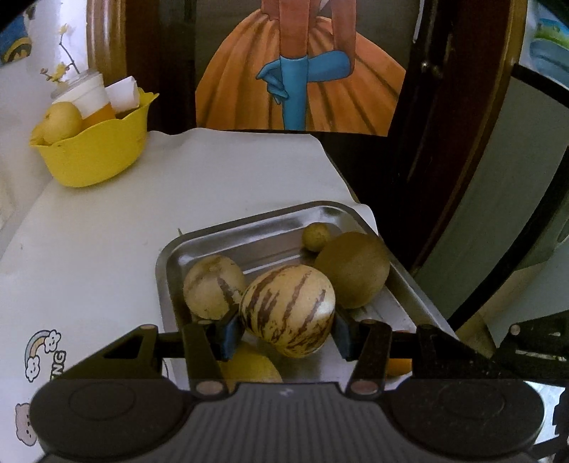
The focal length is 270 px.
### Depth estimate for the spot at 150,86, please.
460 mm

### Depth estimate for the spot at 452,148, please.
640 mm

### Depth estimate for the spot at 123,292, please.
199 mm

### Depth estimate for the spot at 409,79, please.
627 mm

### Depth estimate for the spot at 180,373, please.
157 mm

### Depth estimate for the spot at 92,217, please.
258 mm

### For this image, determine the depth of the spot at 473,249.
622 mm

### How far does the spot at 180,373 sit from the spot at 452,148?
845 mm

